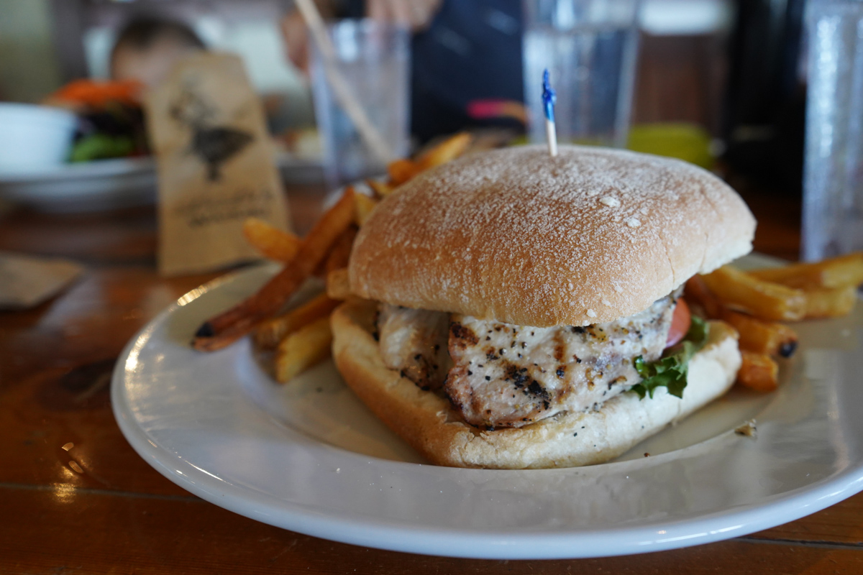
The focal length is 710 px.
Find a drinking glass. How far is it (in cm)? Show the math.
Pixel: (372, 91)
Edges: (349, 182), (372, 21)
Apparent span = √((372 - 349)² + (182 - 21)²) = 163 px
Physical span ≈ 11.6 cm
Distance = focal length × physical span / apparent span = 710 × 11.6 / 163 = 50.5 cm
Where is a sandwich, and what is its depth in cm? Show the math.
Pixel: (539, 304)
Edges: (335, 356), (749, 249)
Apparent span = √((749 - 335)² + (356 - 249)²) = 428 px
Physical span ≈ 12.8 cm
Distance = focal length × physical span / apparent span = 710 × 12.8 / 428 = 21.2 cm
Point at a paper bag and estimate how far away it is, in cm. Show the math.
Pixel: (210, 164)
Edges: (208, 52), (211, 270)
Apparent span = √((211 - 208)² + (270 - 52)²) = 218 px
Physical span ≈ 12.7 cm
Distance = focal length × physical span / apparent span = 710 × 12.7 / 218 = 41.4 cm
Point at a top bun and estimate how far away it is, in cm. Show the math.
Pixel: (549, 236)
Edges: (352, 253), (752, 218)
Apparent span = √((752 - 352)² + (253 - 218)²) = 402 px
Physical span ≈ 12.0 cm
Distance = focal length × physical span / apparent span = 710 × 12.0 / 402 = 21.2 cm
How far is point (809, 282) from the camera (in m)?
0.264
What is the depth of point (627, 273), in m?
0.198
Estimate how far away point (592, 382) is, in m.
0.208
